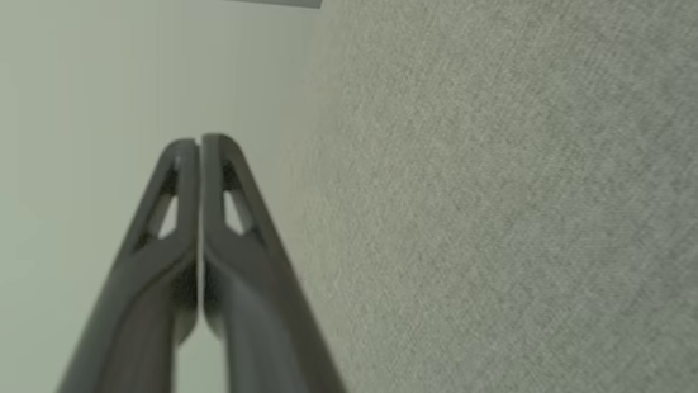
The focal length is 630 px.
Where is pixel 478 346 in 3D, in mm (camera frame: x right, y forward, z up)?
(42, 244, -51)

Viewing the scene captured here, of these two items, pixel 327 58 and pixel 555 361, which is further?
pixel 327 58

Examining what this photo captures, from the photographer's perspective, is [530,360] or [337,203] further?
[337,203]

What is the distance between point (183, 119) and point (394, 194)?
599mm

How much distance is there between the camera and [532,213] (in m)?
0.218

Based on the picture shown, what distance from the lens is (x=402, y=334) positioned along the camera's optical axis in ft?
0.948

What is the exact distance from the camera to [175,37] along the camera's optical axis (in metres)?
0.751

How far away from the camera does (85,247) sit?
3.118 ft

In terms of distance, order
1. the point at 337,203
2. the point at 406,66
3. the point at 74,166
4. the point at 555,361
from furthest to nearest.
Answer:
1. the point at 74,166
2. the point at 337,203
3. the point at 406,66
4. the point at 555,361

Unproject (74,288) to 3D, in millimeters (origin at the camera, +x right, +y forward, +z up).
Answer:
(-454, 1006, -162)

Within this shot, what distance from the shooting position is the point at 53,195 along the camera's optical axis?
2.851 feet

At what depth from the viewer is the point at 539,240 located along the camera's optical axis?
8.54 inches

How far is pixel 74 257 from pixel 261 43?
47.6 cm

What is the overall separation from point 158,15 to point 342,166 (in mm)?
479

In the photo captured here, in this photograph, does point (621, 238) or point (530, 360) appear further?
point (530, 360)

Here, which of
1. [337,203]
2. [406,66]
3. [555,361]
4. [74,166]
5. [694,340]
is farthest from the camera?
[74,166]

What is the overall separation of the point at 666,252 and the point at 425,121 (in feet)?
0.376

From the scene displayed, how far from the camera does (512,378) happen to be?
22.9 centimetres

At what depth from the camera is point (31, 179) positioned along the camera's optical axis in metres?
0.837

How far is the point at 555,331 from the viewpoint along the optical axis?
0.212 meters

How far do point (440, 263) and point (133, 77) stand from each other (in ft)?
2.034

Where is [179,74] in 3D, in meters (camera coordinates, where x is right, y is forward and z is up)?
(-0.216, 0.788, 0.157)

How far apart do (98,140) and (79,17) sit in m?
0.193
